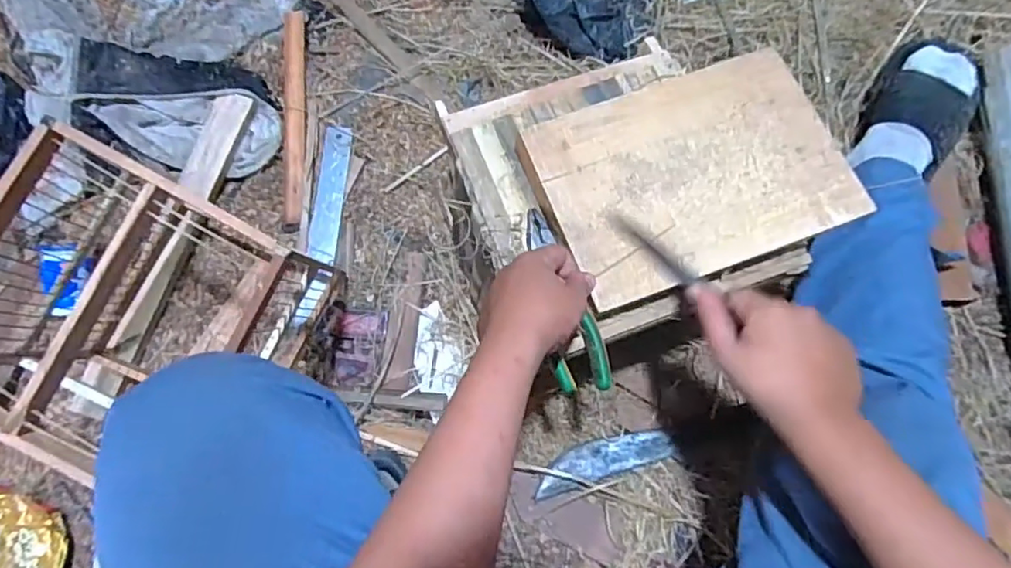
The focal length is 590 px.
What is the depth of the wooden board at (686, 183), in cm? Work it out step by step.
Opposite edges: (557, 228), (826, 126)
True size ≈ 27.5 cm
Size in the image = √((826 − 557)² + (228 − 126)²) = 288 px
Distance = focal length × true size ÷ size in the image = 590 × 27.5 ÷ 288 = 56.3 cm
